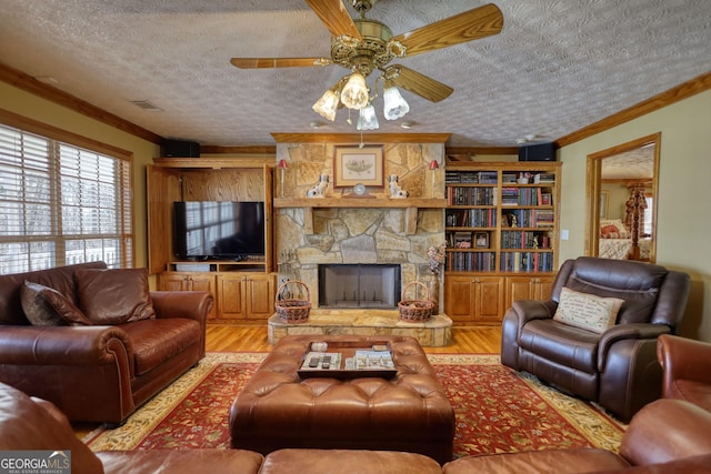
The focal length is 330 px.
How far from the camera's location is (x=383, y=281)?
14.4 ft

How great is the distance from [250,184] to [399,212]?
6.98 ft

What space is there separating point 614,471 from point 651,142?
342 centimetres

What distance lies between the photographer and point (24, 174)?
8.71 ft

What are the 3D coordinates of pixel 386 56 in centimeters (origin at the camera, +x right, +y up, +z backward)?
(15, 86, -158)

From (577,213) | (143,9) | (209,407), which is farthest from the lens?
(577,213)

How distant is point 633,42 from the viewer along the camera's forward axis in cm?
196

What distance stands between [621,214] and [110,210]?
10403mm

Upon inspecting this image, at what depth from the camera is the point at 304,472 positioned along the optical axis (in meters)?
1.09

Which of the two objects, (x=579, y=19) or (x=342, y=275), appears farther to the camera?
(x=342, y=275)

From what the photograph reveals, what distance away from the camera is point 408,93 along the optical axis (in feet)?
9.29

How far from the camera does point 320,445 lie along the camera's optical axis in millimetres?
1650

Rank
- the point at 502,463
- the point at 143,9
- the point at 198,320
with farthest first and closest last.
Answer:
the point at 198,320, the point at 143,9, the point at 502,463

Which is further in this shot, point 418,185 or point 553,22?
point 418,185

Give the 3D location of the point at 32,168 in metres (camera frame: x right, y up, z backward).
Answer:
(-2.64, 0.56, -2.71)

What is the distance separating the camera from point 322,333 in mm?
3615

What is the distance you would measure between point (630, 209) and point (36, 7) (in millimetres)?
10278

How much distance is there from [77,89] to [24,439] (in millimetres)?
3081

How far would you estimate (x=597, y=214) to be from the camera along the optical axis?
3812 millimetres

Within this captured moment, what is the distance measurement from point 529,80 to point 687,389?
2150 millimetres

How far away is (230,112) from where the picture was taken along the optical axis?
3301 millimetres

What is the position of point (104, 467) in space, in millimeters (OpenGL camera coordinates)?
(-844, -779, -1118)

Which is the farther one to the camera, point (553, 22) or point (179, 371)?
point (179, 371)
